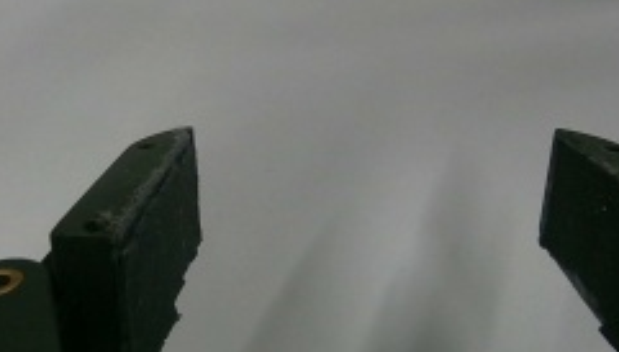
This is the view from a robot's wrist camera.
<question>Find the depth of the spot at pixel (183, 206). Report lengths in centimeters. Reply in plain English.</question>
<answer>The camera is separated from the spot at pixel (183, 206) by 9.1 cm.</answer>
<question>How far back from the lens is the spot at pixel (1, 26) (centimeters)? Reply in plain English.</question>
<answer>The spot at pixel (1, 26) appears at a camera distance of 18.8 cm.</answer>
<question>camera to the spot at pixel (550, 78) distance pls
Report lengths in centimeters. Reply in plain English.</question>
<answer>From the lens, the spot at pixel (550, 78) is about 18.0 cm away.</answer>
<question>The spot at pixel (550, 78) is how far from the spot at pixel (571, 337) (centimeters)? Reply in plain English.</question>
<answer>Going straight from the spot at pixel (571, 337) to the spot at pixel (550, 78) covers 8.6 cm.</answer>
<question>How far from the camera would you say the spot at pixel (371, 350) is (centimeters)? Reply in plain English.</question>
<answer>The z-distance from the camera to the spot at pixel (371, 350) is 13.2 cm.</answer>
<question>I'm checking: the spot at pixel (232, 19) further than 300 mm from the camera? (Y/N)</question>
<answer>N</answer>
